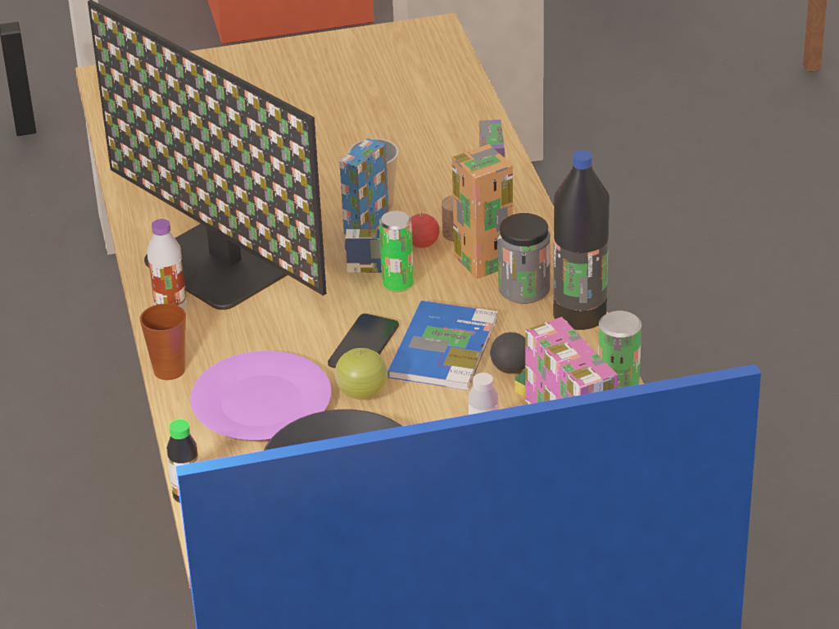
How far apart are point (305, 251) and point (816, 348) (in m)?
1.40

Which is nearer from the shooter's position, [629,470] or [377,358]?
[629,470]

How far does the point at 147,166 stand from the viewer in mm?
3849

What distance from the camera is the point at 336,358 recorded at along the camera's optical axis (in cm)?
361.5

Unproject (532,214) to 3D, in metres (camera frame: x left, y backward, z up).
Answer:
(-0.186, -3.703, 0.164)

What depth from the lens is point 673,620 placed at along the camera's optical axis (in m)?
3.24

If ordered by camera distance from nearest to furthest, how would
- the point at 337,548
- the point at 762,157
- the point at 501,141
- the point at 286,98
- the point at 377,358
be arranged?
the point at 337,548 → the point at 377,358 → the point at 501,141 → the point at 286,98 → the point at 762,157

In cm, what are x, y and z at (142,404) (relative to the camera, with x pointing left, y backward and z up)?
(55.6, -450.8, -18.0)

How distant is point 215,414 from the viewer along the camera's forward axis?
3.51m

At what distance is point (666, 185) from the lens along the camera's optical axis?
5073 millimetres

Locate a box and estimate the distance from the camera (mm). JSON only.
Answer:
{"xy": [364, 186], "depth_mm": 3777}

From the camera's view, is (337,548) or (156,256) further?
(156,256)

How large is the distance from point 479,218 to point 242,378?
1.580ft

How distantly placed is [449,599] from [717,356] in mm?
1601

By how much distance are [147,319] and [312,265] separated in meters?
0.28

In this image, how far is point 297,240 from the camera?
3615mm

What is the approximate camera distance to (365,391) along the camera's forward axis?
350.4 cm

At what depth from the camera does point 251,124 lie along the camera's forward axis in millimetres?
3557
